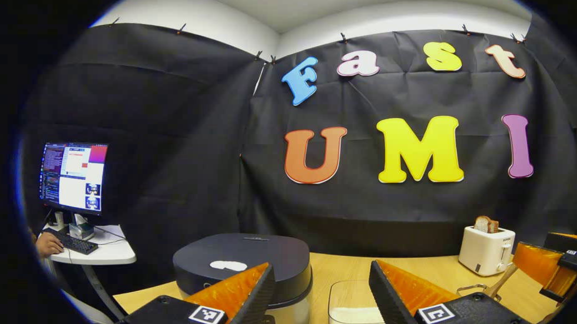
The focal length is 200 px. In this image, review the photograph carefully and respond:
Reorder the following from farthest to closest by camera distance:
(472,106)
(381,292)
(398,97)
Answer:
(398,97)
(472,106)
(381,292)

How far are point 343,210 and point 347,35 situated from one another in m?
1.131

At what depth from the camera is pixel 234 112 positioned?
1099mm

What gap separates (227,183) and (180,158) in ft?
0.978

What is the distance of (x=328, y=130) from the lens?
869 mm

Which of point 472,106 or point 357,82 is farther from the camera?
point 357,82

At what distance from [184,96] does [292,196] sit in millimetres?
811

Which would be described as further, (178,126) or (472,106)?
(178,126)

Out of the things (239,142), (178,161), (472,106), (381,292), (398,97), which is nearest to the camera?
(381,292)

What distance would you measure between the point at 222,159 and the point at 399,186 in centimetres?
86.0

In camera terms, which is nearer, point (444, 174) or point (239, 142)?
point (444, 174)

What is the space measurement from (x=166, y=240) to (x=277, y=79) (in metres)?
1.173

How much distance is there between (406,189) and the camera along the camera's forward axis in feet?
2.020

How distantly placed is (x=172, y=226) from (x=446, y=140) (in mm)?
1246

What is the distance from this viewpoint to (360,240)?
2.200 feet

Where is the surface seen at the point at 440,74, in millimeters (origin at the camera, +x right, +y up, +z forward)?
(596, 445, 576)

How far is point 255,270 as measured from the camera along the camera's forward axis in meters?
0.133

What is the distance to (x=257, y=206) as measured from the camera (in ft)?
3.203

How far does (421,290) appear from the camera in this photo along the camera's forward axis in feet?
0.237

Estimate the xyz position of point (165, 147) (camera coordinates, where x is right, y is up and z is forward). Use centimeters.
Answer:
(-61.1, 9.8, 84.7)

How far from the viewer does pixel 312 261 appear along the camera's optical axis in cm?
65.5

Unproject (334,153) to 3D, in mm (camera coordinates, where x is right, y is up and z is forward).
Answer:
(194, 40, 823)

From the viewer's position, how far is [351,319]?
264 mm
